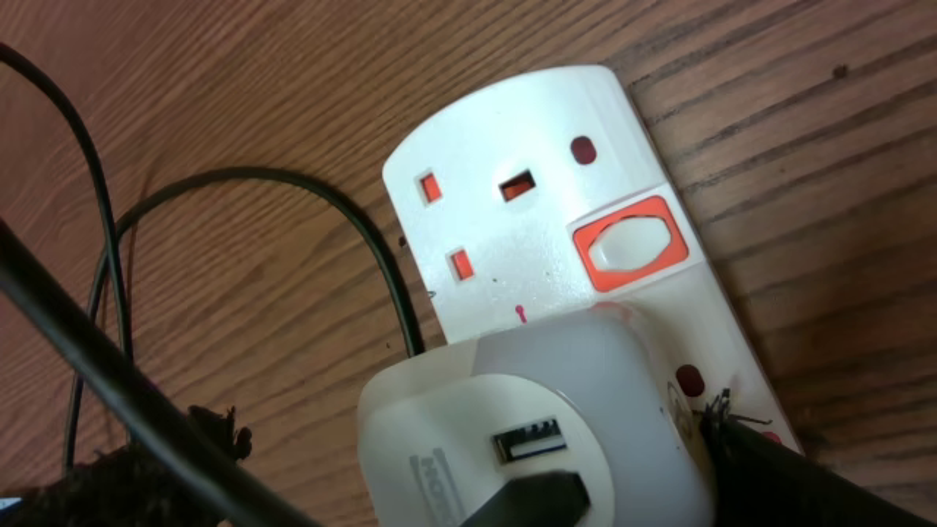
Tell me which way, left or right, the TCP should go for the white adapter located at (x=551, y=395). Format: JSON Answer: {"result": "right"}
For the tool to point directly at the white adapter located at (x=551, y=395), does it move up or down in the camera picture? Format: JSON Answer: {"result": "up"}
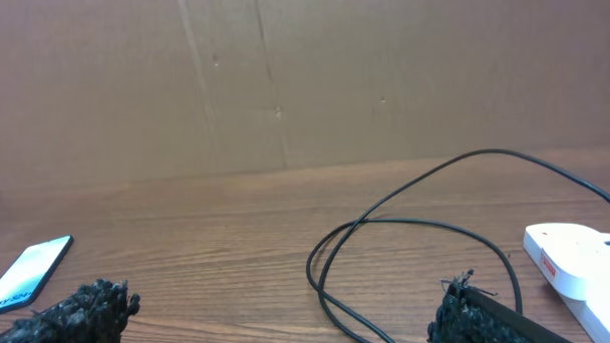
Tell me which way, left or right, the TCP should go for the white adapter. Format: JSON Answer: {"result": "right"}
